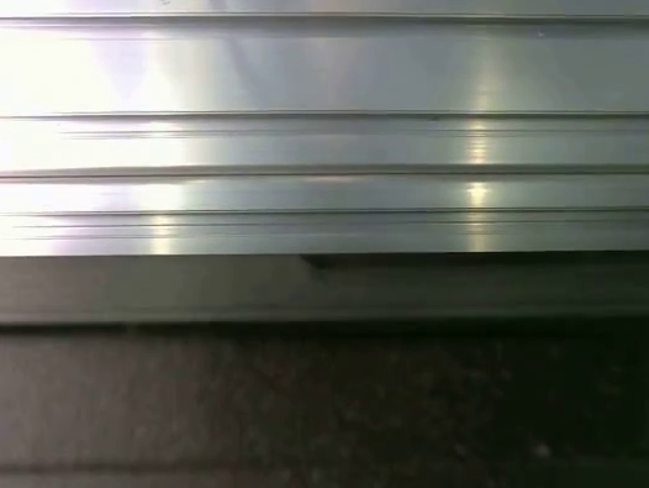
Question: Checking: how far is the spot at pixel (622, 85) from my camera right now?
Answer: about 20.3 cm

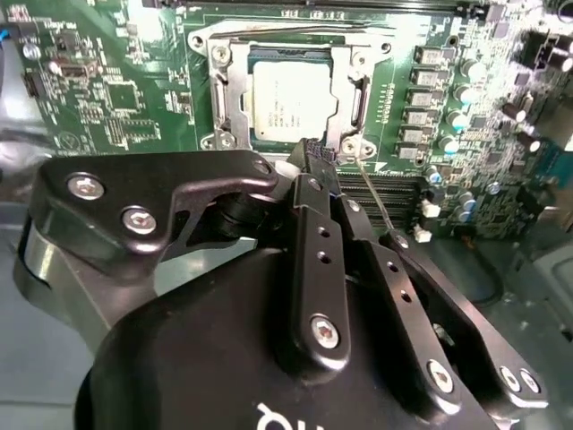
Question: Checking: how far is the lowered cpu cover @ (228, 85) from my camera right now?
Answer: about 18.2 cm

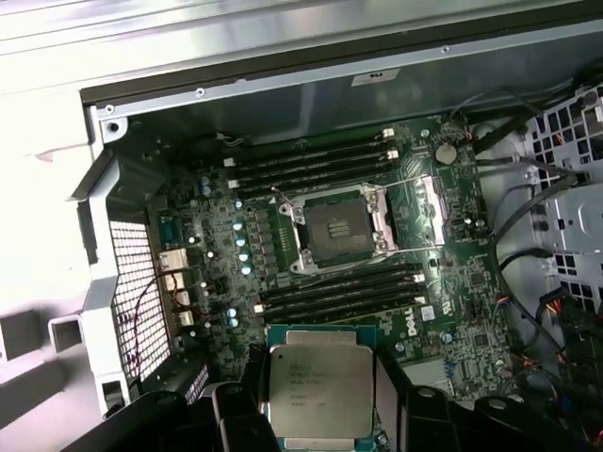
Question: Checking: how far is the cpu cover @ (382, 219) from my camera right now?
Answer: about 34.3 cm

